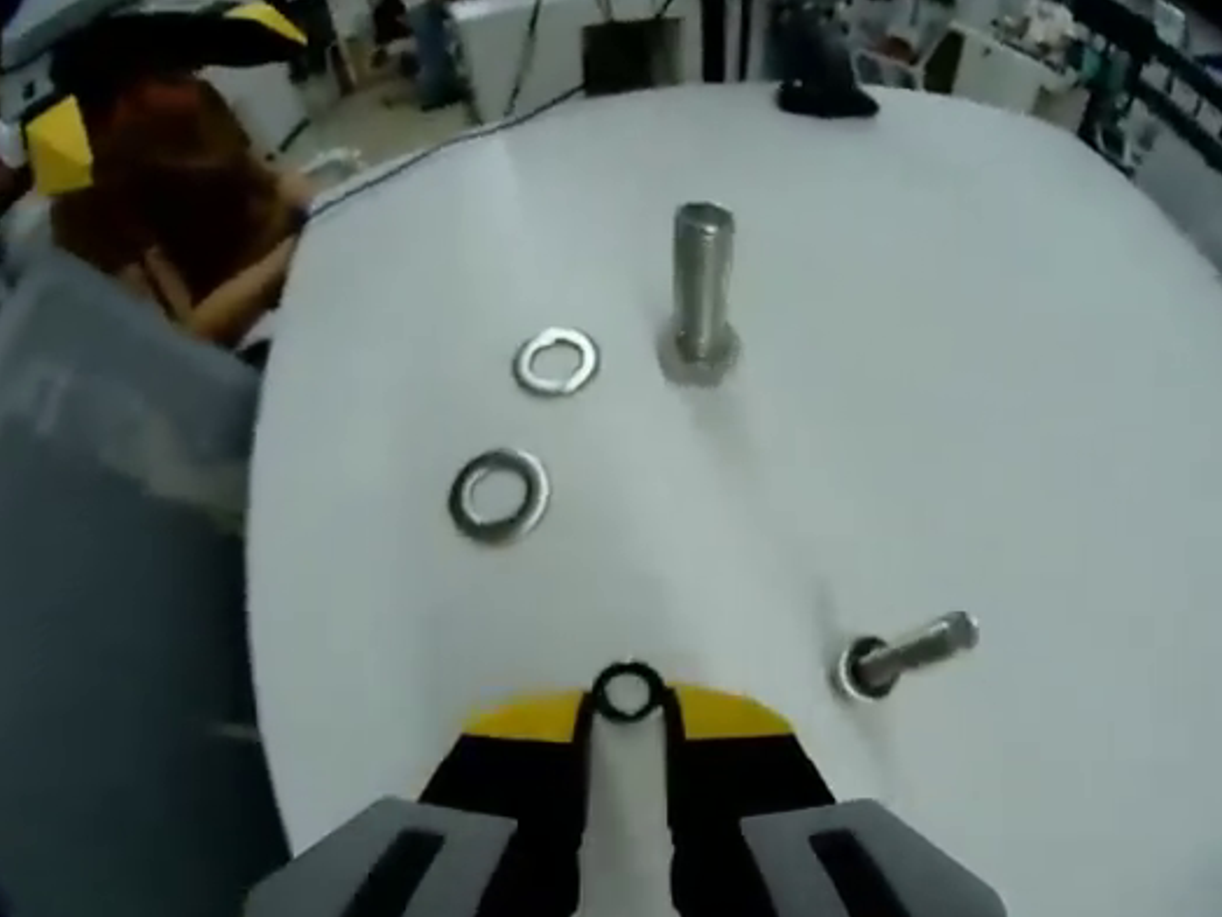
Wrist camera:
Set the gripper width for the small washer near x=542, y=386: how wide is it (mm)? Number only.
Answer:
35
